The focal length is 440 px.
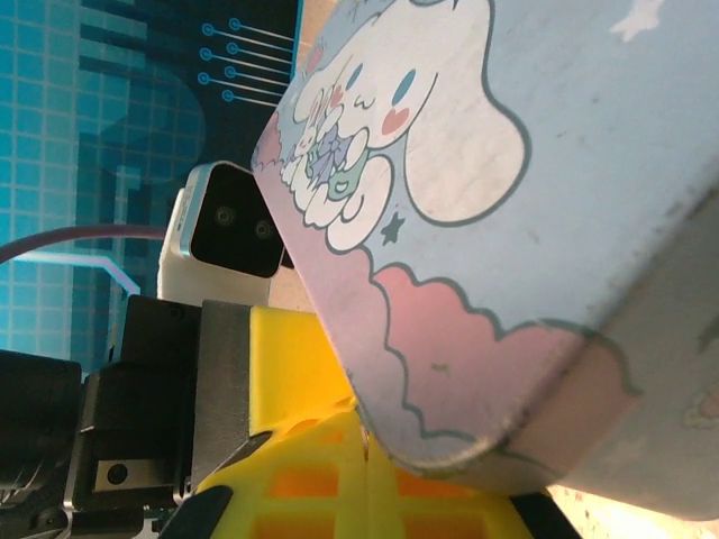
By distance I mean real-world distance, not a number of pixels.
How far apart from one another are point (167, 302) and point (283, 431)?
7.7 cm

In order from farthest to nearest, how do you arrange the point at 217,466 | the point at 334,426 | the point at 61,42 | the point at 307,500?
the point at 61,42, the point at 217,466, the point at 334,426, the point at 307,500

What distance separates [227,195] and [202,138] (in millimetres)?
603

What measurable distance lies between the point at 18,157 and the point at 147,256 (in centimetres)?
22.0

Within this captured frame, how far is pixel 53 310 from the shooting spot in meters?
0.678

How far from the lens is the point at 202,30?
683 millimetres

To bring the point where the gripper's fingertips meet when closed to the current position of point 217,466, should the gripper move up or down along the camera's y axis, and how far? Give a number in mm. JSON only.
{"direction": "down", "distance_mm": 18}

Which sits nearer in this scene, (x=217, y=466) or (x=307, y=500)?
(x=307, y=500)

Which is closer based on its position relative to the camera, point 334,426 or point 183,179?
point 334,426

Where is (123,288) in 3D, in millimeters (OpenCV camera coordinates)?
(-387, 23, 710)

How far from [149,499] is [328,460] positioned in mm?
105

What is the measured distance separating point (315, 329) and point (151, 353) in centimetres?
6.8

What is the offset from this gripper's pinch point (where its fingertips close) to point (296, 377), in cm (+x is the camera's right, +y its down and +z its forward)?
(-1.8, -0.8, 1.9)

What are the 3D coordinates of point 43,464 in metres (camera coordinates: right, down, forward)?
(-0.128, 0.077, 0.175)

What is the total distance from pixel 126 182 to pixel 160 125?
0.104 metres

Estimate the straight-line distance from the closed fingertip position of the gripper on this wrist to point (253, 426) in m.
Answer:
0.032

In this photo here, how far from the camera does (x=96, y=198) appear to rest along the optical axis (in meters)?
0.673

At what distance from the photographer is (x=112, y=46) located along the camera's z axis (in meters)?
0.644

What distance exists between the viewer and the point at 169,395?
14.9cm

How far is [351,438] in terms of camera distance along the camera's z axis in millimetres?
79

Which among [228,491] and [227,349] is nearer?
[228,491]

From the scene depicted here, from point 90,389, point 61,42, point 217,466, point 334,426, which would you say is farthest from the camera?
point 61,42

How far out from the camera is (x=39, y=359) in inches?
7.65

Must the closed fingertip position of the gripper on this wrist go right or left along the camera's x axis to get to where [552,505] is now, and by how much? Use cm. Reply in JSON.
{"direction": "right", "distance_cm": 2.5}

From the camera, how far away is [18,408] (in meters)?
0.173

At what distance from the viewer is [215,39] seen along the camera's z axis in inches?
27.21

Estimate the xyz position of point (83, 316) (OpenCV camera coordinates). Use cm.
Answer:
(-44.3, 6.7, 69.6)
